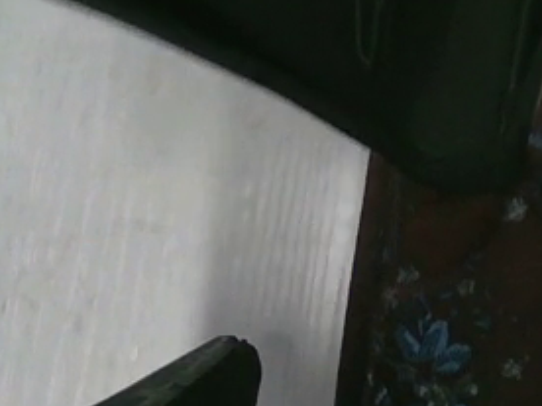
Prompt: Distance of the surface at (73, 63) from the lens? Use centimetres. Reply in plain English.
Response: Estimated at 19 cm.

Prompt: need distance the surface at (474, 63) to the surface at (228, 252)
Use centimetres. Reply in plain English.
Response: Close to 9 cm.

Prompt: Along the viewing direction, how far away is the surface at (436, 40)? Use centimetres. Reply in plain English.
Response: It's 10 cm away.

Prompt: the surface at (142, 310) vs the surface at (474, 63), which is further away
Reply in plain English.
Response: My answer is the surface at (142, 310).

